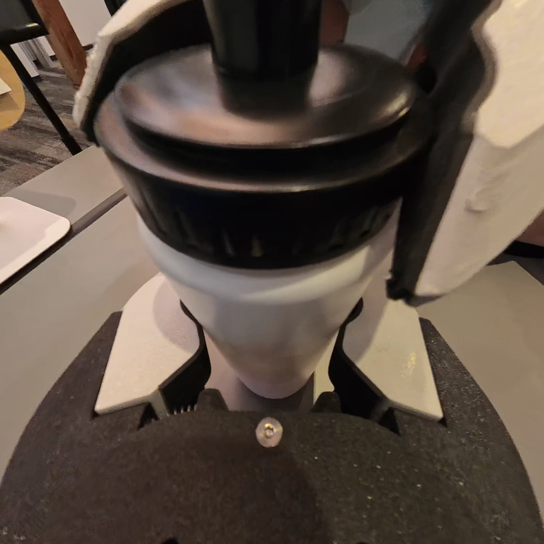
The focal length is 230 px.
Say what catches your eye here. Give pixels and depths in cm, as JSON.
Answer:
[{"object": "black ribbed lid", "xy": [259, 212], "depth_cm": 3.5}, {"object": "white bottle", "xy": [265, 323], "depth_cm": 5.8}, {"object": "grey table", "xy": [73, 309], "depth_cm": 24.2}]

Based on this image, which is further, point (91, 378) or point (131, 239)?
point (131, 239)

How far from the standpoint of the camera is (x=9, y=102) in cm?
22.1

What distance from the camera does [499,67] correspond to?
3.5cm

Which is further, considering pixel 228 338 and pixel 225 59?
pixel 228 338

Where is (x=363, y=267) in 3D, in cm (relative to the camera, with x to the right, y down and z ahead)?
(2.1, -0.1, 5.2)

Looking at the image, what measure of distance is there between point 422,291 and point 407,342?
2.01 inches

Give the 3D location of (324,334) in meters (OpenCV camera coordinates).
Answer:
(0.017, 0.021, 0.075)

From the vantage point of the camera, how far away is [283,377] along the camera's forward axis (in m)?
0.11

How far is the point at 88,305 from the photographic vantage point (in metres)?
0.24

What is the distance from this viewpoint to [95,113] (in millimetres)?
57

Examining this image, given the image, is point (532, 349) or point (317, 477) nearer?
point (317, 477)

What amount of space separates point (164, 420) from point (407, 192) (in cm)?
7.0

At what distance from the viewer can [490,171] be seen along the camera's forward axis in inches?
1.20

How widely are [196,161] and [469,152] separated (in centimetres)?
3.9

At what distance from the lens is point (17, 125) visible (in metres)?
2.10

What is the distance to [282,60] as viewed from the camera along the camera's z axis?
38 millimetres

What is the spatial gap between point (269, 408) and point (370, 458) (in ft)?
0.54
